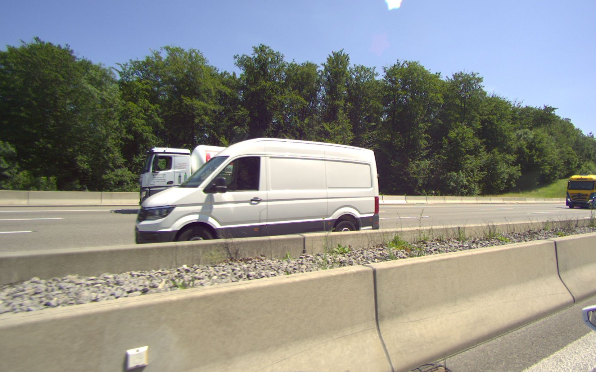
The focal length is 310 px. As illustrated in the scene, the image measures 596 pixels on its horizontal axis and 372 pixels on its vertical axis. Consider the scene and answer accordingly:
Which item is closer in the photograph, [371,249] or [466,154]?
[371,249]

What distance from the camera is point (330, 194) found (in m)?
7.45

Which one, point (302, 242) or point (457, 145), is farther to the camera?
point (457, 145)

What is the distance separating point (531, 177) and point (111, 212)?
8680 cm

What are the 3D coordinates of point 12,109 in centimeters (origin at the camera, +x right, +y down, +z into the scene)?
(-3668, -969, 3899)

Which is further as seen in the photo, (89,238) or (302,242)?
(89,238)

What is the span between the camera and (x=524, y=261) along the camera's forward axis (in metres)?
3.98

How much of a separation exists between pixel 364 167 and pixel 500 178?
71799 mm

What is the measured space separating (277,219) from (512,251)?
4.29 metres

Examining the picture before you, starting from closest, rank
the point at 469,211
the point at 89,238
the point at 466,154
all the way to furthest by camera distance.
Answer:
the point at 89,238 → the point at 469,211 → the point at 466,154

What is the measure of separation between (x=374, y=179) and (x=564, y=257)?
4338 mm

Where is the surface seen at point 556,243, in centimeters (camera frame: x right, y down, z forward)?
(375, 79, 448)

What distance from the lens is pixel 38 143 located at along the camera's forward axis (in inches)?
1597

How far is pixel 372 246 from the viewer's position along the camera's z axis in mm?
4477

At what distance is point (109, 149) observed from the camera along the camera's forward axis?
39.0 m

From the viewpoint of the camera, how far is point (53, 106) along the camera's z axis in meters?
41.8

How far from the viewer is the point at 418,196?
9.18m

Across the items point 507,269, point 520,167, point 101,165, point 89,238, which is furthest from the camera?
point 520,167

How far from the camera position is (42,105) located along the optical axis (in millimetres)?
39218

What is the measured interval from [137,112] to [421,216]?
45.1 metres

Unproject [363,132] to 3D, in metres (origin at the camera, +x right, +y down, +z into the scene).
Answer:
(15.98, -13.57, 77.61)

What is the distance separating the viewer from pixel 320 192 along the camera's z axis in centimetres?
728

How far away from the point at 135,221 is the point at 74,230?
237 cm
